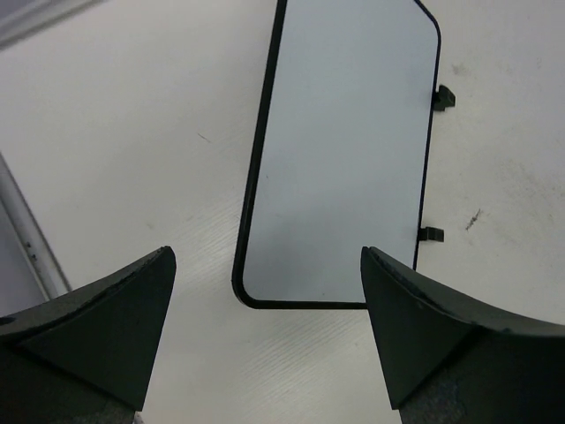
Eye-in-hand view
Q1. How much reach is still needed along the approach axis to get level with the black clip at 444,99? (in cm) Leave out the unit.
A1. 23.1

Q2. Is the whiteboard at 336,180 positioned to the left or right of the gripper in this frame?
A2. right

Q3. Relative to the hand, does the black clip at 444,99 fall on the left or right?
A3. right

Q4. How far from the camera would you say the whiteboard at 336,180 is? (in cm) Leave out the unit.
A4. 26.1

